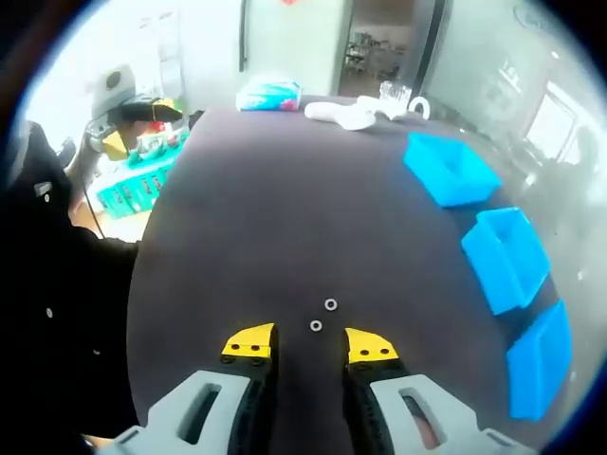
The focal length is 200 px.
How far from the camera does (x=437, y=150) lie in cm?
28.4

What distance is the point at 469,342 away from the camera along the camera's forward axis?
0.13 m

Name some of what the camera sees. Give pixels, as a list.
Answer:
- green crate (133, 185)

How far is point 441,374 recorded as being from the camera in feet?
0.38

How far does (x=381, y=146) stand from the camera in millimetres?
310

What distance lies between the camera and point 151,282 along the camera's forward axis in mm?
139

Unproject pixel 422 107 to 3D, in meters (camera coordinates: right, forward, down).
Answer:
(0.363, 0.504, -0.421)

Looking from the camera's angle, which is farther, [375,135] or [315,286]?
[375,135]

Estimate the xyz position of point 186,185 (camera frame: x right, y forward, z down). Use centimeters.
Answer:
(-16.4, 21.5, -6.1)

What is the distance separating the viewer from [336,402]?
10.6cm

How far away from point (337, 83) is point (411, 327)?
1652 mm

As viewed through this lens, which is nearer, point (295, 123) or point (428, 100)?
point (295, 123)

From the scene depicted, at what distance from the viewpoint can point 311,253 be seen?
0.18m

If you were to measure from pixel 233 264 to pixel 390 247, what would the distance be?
0.15 meters

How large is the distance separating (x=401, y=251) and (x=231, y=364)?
176 millimetres

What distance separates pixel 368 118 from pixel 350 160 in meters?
0.13

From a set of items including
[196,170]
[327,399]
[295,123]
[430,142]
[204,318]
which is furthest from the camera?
[295,123]

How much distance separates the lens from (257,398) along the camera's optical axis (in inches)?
1.94
